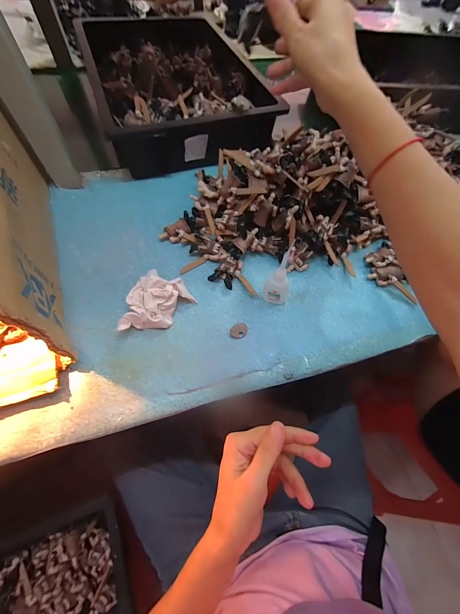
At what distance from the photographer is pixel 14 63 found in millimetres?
302

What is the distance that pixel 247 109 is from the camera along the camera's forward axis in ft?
1.41

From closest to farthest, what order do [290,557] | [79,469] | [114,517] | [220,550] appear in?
[220,550], [290,557], [114,517], [79,469]

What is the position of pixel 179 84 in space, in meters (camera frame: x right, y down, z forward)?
(-0.095, -0.421, 0.485)

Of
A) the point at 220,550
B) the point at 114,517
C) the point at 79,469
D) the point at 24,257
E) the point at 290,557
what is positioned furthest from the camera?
the point at 79,469

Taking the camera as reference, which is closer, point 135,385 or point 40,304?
point 40,304

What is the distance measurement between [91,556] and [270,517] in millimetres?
322

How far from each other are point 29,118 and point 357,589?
762 mm

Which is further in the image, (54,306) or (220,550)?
(54,306)

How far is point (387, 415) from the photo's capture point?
101.9cm

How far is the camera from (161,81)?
485mm

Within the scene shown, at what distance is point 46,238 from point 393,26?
1282 millimetres

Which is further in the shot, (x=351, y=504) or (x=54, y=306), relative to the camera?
(x=351, y=504)

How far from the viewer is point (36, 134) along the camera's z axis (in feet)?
1.19

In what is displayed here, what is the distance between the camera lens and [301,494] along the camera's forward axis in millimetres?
223

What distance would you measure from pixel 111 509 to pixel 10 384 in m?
0.30

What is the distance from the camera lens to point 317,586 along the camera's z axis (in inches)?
12.97

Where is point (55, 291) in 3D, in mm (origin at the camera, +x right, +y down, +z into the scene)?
(-226, -19, 331)

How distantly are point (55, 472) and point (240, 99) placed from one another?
0.99 m

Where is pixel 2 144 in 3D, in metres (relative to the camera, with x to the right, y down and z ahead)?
(-0.265, -0.190, 0.299)

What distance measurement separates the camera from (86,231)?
1.329ft

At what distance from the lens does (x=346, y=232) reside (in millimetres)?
431

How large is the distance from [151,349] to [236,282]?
154mm
